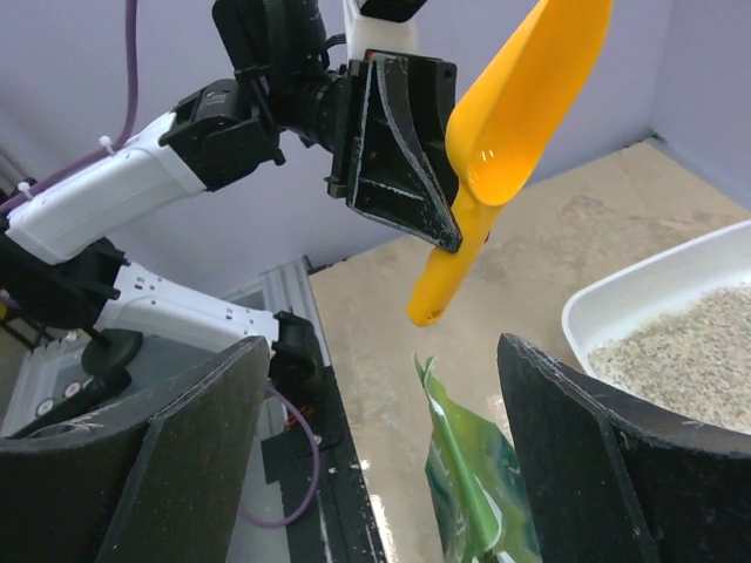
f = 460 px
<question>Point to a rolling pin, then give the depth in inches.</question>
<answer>No rolling pin visible</answer>
<question>How much lateral travel brings the tool tip in line with the open green bag at pixel (469, 470) (inches)?</question>
<answer>right: 2.1</answer>
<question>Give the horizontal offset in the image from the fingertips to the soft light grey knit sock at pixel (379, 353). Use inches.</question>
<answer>Not in view</answer>
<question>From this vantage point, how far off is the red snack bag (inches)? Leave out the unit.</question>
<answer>Not visible</answer>
